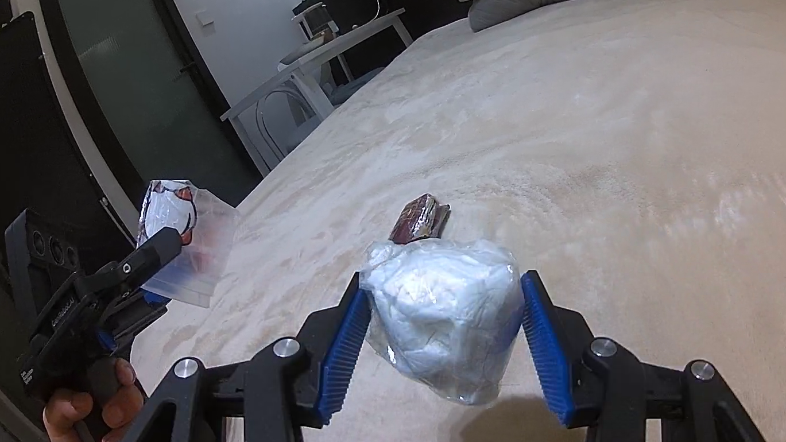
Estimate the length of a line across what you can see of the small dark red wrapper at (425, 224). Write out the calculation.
Real size ≈ 4.7 cm
Edge pixels: (400, 212), (442, 233)
Apparent size = √((442 - 400)² + (233 - 212)²) = 47 px
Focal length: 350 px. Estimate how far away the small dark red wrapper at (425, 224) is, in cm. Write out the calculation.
Distance from the camera = focal length × real size / apparent size = 350 × 4.7 / 47 = 35.0 cm
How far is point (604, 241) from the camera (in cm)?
22.8
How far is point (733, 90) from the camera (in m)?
0.276
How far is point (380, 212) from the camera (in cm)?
41.2
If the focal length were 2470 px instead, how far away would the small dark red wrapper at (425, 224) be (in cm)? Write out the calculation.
Distance from the camera = focal length × real size / apparent size = 2470 × 4.7 / 47 = 247.0 cm
